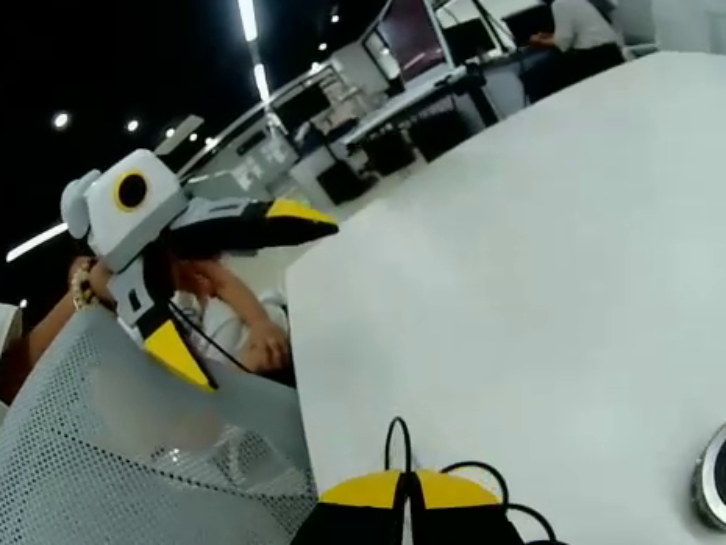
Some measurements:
(1) Compared with the spot at pixel (645,477), is the spot at pixel (544,231) farther from the camera? Format: JSON
Solution: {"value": true}
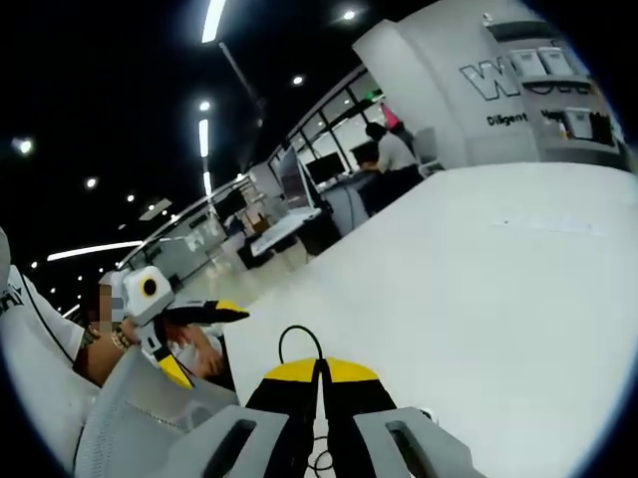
(2) Compared with the spot at pixel (193,368), is the spot at pixel (161,287) farther from the camera? Format: JSON
Solution: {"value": false}
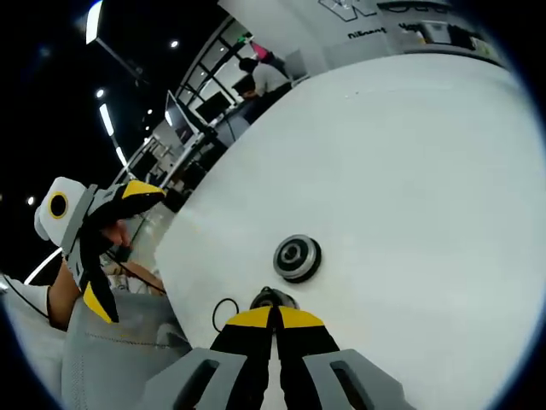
(3) Compared with the spot at pixel (297,137), is the spot at pixel (397,155) farther from the camera? Format: JSON
Solution: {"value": false}
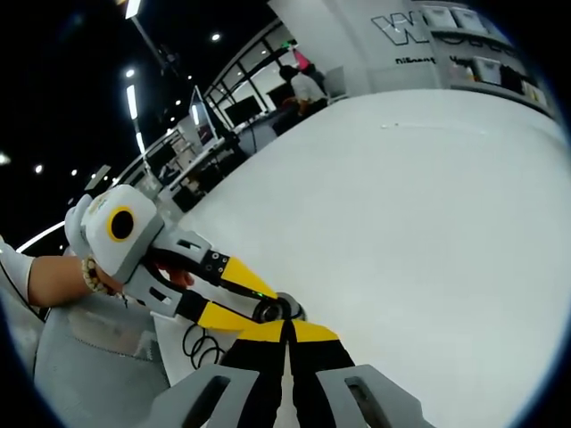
(4) Compared with the spot at pixel (220,98), is the spot at pixel (424,264) farther from the camera? Format: JSON
Solution: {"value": false}
